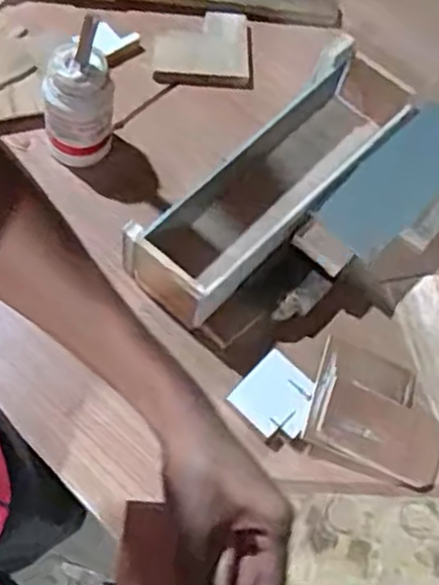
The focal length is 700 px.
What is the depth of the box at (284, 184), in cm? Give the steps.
Endpoints: (170, 315), (401, 94)
Actual size ≈ 36.8 cm
Apparent size = sqrt((401 - 170)^2 + (315 - 94)^2) = 320 px
Depth = focal length * actual size / apparent size = 700 * 36.8 / 320 = 80.5 cm
